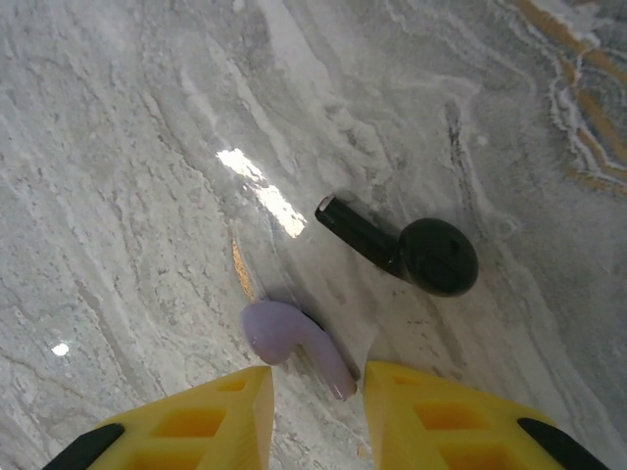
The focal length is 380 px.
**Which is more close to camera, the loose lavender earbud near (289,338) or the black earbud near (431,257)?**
black earbud

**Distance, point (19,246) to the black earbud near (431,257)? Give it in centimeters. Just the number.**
12.5

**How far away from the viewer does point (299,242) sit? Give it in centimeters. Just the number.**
8.7

